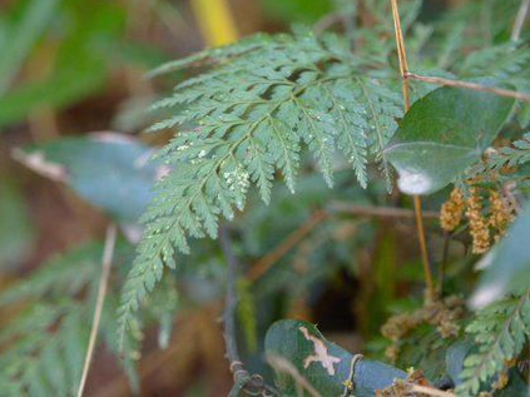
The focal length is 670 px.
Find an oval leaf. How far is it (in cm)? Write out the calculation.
Location: (98, 170)
Opposite edges: (15, 149), (149, 187)
Size in the image = sqrt((149 - 15)^2 + (187 - 149)^2) = 139 px
Physical size: about 8.2 cm
Distance = focal length * physical size / size in the image = 670 * 8.2 / 139 = 39.5 cm
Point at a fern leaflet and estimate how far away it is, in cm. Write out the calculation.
Location: (257, 140)
Opposite edges: (119, 308), (357, 58)
Size in the image = sqrt((357 - 119)^2 + (308 - 58)^2) = 345 px
Physical size: about 13.7 cm
Distance = focal length * physical size / size in the image = 670 * 13.7 / 345 = 26.6 cm
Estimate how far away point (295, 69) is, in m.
0.290
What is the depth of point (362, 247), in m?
0.405
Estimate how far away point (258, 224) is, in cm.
39.8
